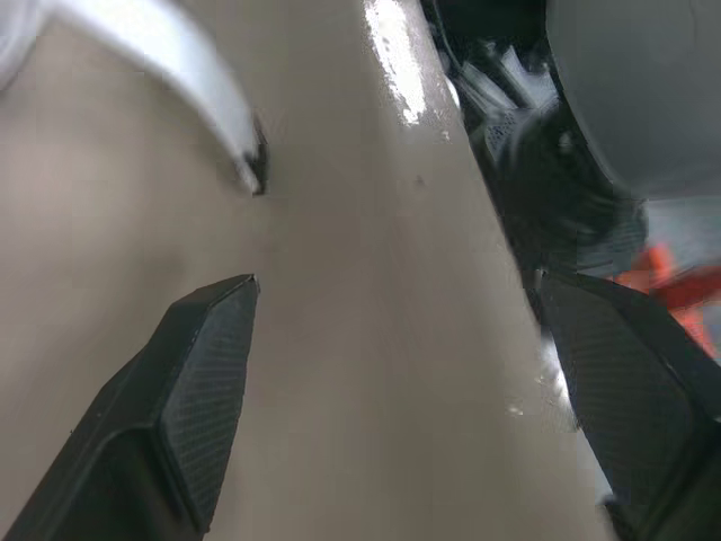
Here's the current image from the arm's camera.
**Question:** From where this photo was taken, how far away is the point at (629, 312)? Give it in centimeters. Just the number.
**Answer:** 7.2

**Question:** Is the distance from the camera to the point at (89, 418) smaller than the distance from the camera to the point at (231, 331)?
**Answer:** Yes.

**Question:** Estimate depth: the point at (466, 141). Give it in centimeters. Just the number.
**Answer:** 18.0

**Question:** The point at (410, 225) farther than the point at (237, 357) by? Give it in centimeters. Just the number.
**Answer:** 6.6

**Question:** So how far away from us is the point at (607, 417) in this picture? Give it in centimeters. Just the number.
**Answer:** 7.6

